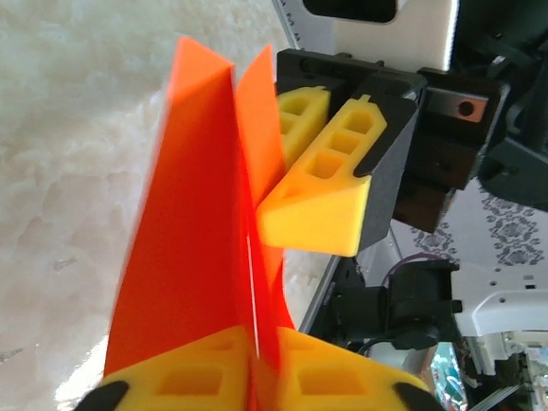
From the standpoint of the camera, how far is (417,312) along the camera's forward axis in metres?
0.383

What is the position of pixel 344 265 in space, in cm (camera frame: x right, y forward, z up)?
(9.6, 50.8, -8.1)

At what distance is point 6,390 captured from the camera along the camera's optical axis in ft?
0.585

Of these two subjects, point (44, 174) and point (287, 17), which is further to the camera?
point (287, 17)

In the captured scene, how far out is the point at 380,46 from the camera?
14.3cm

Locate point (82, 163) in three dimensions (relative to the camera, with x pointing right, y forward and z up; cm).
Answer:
(-12.4, 23.5, 2.7)

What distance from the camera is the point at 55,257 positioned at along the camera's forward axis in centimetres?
21.0

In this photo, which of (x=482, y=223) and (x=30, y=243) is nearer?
(x=30, y=243)

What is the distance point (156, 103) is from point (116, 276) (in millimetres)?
142

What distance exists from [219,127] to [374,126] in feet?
0.160

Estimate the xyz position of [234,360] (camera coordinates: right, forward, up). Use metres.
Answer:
(-0.008, 0.071, -0.030)

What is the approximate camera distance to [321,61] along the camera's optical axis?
0.142 meters

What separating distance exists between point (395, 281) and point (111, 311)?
0.291 m

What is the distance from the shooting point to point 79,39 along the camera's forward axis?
249 millimetres

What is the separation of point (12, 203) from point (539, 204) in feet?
0.957

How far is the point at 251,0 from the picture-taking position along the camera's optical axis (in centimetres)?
46.2

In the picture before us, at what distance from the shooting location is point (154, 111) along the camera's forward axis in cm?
29.5

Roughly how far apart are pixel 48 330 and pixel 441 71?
230 millimetres

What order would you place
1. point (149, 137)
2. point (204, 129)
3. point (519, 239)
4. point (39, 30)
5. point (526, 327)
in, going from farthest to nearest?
1. point (519, 239)
2. point (526, 327)
3. point (149, 137)
4. point (39, 30)
5. point (204, 129)

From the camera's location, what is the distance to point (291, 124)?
0.122 meters

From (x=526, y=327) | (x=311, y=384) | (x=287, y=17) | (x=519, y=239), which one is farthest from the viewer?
(x=519, y=239)

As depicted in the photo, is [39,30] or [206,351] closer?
[206,351]

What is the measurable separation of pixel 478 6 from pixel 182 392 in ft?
0.647
